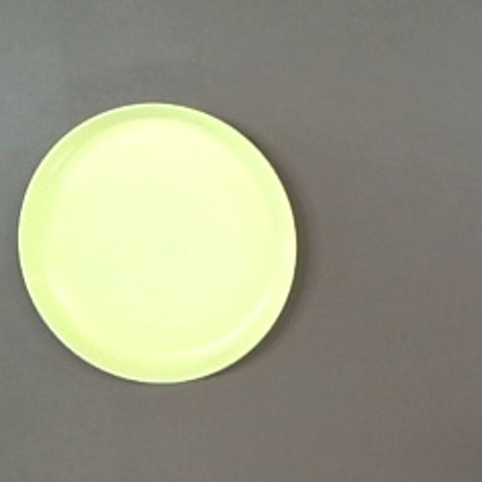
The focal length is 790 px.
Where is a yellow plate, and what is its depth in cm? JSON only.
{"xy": [156, 231], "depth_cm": 53.0}
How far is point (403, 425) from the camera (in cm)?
55.4
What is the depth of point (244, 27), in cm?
50.9
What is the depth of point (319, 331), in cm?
54.3
